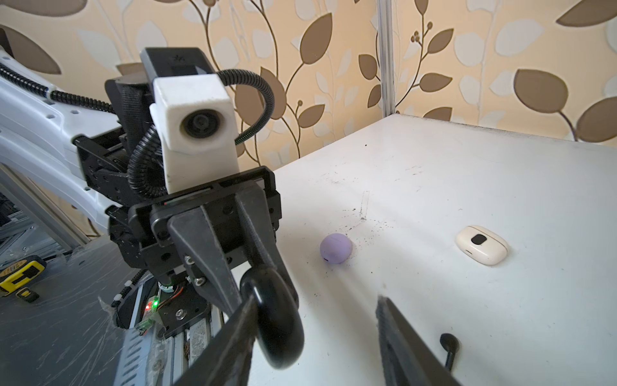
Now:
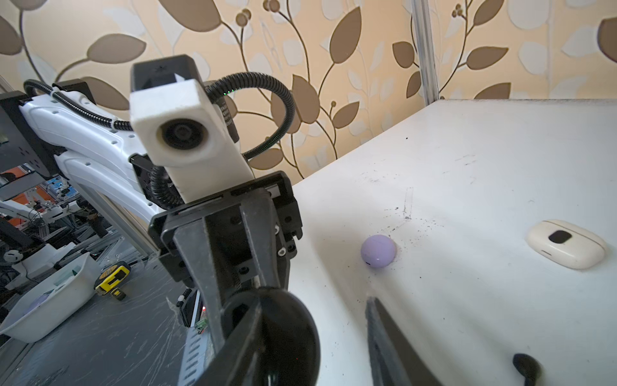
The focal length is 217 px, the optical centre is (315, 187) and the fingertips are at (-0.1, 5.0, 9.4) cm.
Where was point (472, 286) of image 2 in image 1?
[413, 279]
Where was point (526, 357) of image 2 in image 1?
[449, 336]
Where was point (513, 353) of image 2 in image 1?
[440, 333]
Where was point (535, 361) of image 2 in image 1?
[456, 339]
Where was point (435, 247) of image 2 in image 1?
[385, 246]
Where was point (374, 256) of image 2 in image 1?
[332, 253]
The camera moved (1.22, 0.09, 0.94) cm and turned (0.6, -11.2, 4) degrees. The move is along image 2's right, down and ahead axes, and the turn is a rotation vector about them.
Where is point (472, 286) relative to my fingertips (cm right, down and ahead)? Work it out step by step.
Same point in image 1: (413, 279)
Lens distortion: small
Corrected for the turn = (413, 279) rotated by (-0.6, 11.2, -4) degrees = (478, 284)
Disparity in x = 478 - 472 = 6 px, too small to triangulate
Depth by eye ~ 24.5 cm
Right of the camera ~ 17.7 cm
Down from the camera ~ 10.6 cm
Offset = (right, down, depth) - fingertips = (17.7, 10.6, 24.5) - (-0.1, 5.0, 9.4) = (17.8, 5.6, 15.1) cm
Between the fingers? no
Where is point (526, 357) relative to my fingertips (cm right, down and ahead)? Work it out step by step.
Same point in image 1: (449, 336)
Lens distortion: small
Corrected for the turn = (449, 336) rotated by (-0.6, 11.2, -4) degrees = (531, 352)
Disparity in x = 531 - 526 = 5 px, too small to triangulate
Depth by eye ~ 17.9 cm
Right of the camera ~ 17.4 cm
Down from the camera ~ 13.3 cm
Offset = (right, down, depth) - fingertips = (17.4, 13.3, 17.9) - (-0.1, 5.0, 9.4) = (17.5, 8.3, 8.5) cm
Between the fingers? no
